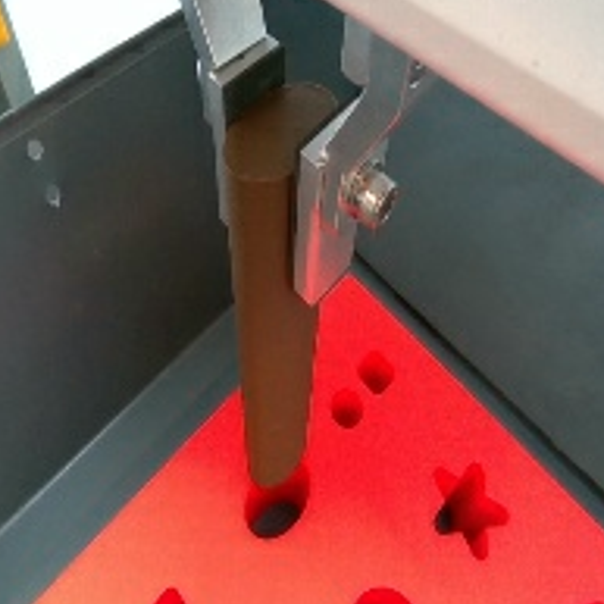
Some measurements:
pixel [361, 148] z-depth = 0.119 metres.
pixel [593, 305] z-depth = 0.304 metres.
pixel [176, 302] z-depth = 0.313 metres.
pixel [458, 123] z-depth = 0.340 metres.
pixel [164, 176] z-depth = 0.279 metres.
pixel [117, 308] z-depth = 0.281 metres.
